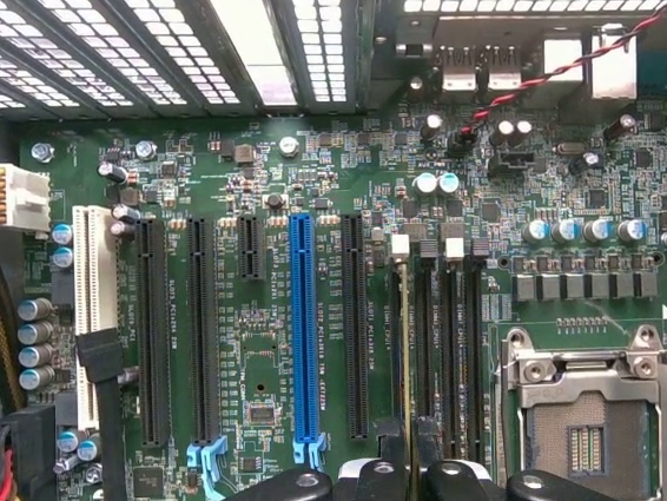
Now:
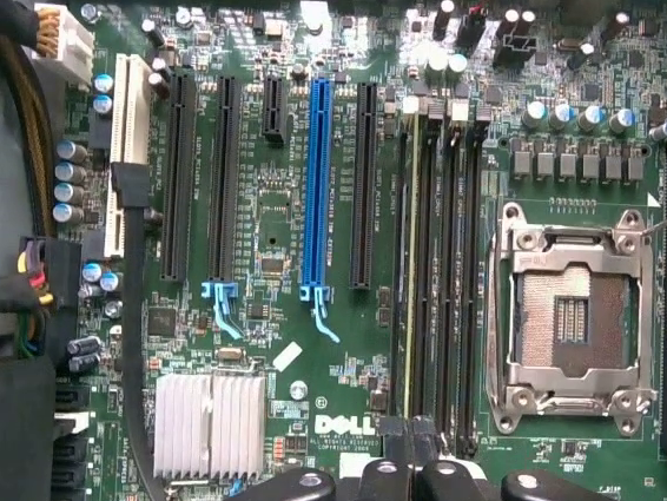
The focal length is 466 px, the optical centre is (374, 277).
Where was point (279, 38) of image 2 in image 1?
[251, 164]
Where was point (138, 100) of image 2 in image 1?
[101, 252]
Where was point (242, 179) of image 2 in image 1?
[222, 324]
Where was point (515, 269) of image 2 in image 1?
[524, 404]
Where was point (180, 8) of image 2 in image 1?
[140, 140]
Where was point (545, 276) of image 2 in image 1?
[555, 407]
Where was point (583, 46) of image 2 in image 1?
[586, 155]
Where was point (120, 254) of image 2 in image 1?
[95, 425]
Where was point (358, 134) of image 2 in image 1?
[345, 270]
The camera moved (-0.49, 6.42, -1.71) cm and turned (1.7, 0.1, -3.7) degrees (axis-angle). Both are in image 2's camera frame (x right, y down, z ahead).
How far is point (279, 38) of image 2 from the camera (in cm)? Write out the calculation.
In image 1: (251, 164)
Lens distortion: small
Corrected for the turn = (251, 164) rotated by (-1.7, -0.1, 3.7) degrees = (258, 171)
Shift in y = 171 - 38 = 133 px
Pixels from centre = 171 - 277 = -106 px
Depth = (focal length * move down - pixels from centre * move ahead) / shift = (466 * 6.42 - (-106) * (-1.71)) / 133 = (2991.72 - 181.26) / 133 = 2810.46 / 133 = 21.1 cm
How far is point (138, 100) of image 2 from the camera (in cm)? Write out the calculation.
In image 1: (101, 252)
Lens distortion: small
Corrected for the turn = (101, 252) rotated by (-1.7, -0.1, 3.7) degrees = (102, 248)
Shift in y = 248 - 100 = 148 px
Pixels from centre = 248 - 277 = -29 px
Depth = (focal length * move down - pixels from centre * move ahead) / shift = (466 * 6.42 - (-29) * (-1.71)) / 148 = (2991.72 - 49.59) / 148 = 2942.13 / 148 = 19.9 cm
